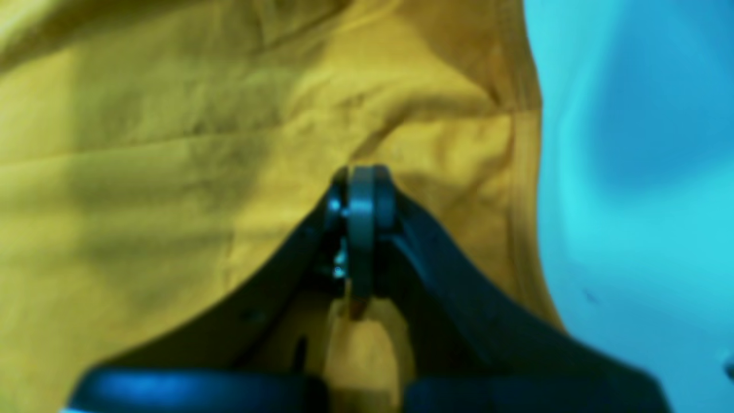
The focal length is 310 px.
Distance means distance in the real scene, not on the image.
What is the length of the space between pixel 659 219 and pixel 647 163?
21 mm

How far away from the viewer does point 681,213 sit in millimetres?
115

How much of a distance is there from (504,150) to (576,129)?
2.7cm

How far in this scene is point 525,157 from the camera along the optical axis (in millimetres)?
116

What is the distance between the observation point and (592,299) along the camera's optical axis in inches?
4.47

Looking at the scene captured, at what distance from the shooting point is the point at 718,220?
0.373ft

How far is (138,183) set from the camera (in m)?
0.133

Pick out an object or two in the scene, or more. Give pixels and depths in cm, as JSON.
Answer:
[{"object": "t-shirt", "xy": [173, 143], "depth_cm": 13.3}]

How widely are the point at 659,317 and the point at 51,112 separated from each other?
0.877 feet

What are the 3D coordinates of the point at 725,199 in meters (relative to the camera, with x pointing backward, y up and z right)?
(-0.114, 0.003, 0.132)

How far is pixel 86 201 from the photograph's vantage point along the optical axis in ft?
0.444

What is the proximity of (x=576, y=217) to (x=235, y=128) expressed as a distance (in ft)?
0.451

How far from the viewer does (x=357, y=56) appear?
12.7 cm

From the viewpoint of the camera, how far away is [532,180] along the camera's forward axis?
0.115m

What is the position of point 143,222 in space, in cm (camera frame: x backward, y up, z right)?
(-13.2, -0.7, -9.5)
